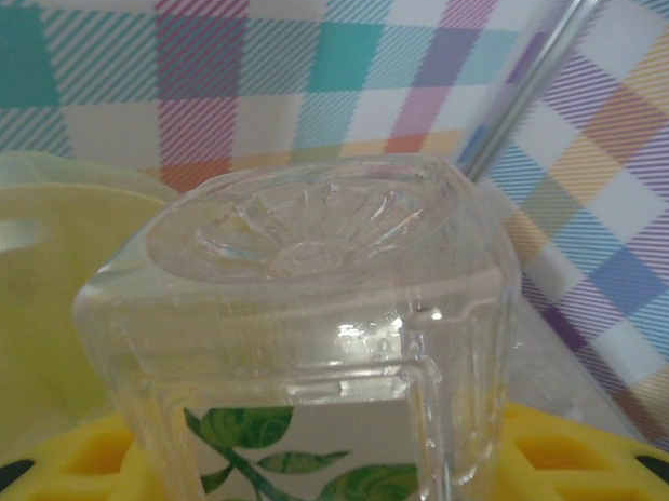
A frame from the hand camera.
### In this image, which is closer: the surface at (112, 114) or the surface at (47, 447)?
surface at (47, 447)

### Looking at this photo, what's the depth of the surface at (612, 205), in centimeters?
67.9

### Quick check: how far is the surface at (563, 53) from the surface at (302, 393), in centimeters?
81.1

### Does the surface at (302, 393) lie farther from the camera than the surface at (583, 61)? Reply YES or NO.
NO.

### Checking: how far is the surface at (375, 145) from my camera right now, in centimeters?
67.4

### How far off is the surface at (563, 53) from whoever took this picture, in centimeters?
68.3

